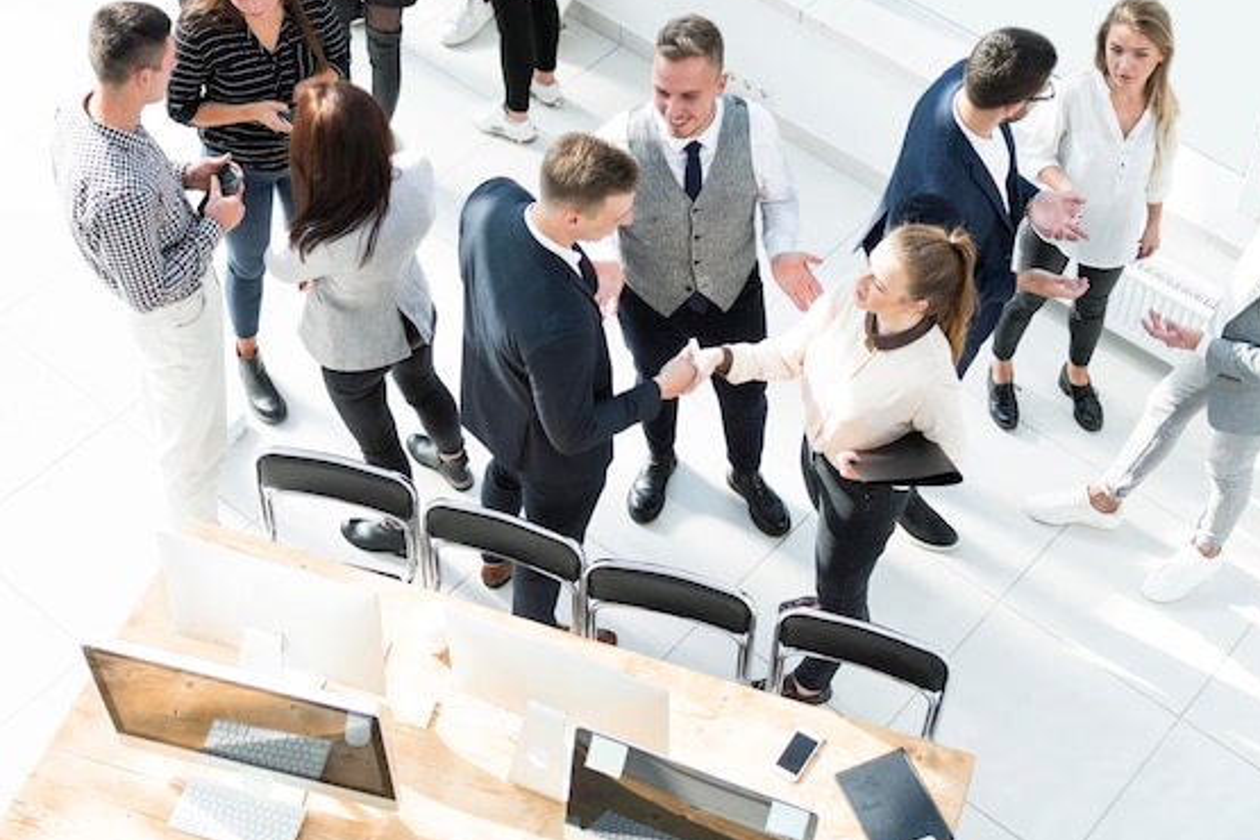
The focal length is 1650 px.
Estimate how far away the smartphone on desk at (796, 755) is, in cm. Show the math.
Opposite edges: (811, 733), (784, 775)
Physical span ≈ 11.8 cm
Span in the image = √((811 − 784)² + (775 − 733)²) = 50 px
Distance from the camera = focal length × physical span / span in the image = 1650 × 11.8 / 50 = 389.4 cm
